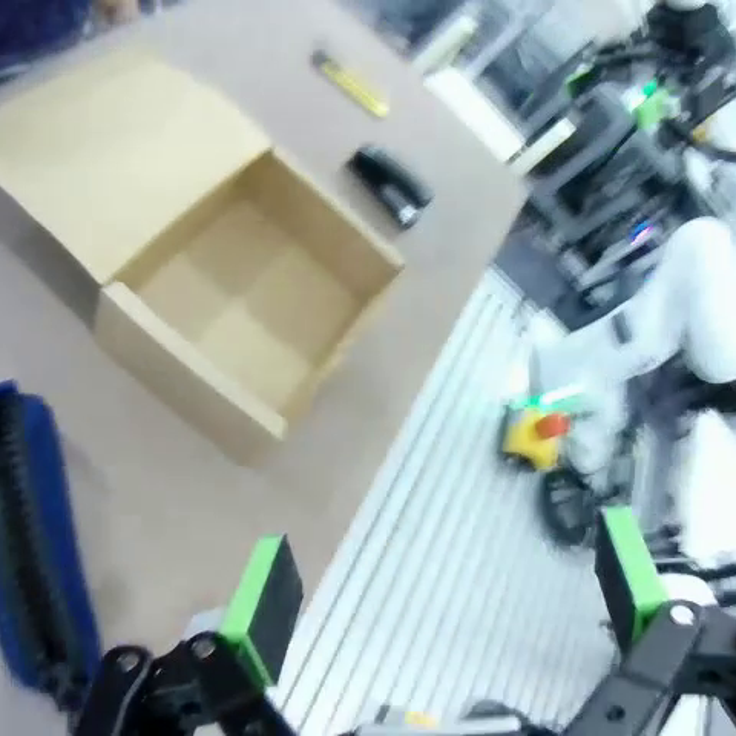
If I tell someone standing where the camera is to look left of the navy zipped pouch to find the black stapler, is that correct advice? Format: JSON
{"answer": "no"}
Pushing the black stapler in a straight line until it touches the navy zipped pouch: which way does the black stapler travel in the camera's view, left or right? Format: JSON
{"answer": "left"}
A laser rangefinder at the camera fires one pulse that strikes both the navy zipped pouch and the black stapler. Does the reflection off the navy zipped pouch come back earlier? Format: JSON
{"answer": "yes"}
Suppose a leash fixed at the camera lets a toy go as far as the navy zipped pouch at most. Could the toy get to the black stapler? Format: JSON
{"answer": "no"}
